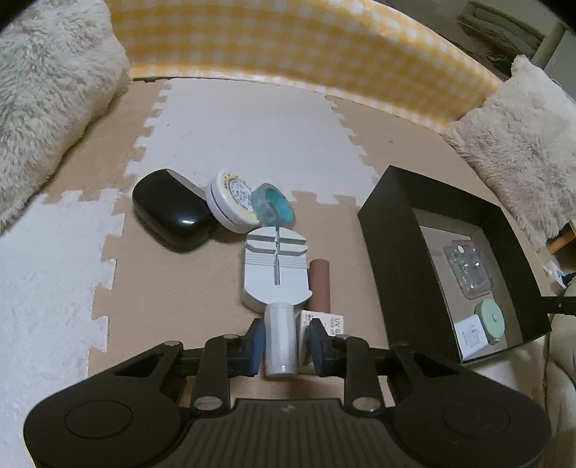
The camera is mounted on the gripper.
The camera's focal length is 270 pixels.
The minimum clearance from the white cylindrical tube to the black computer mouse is 7.1 cm.
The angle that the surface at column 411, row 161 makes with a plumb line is 90°.
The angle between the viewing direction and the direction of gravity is 40°.
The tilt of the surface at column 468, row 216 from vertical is 3°.
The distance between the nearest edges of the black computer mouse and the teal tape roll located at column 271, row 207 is 3.1 cm.
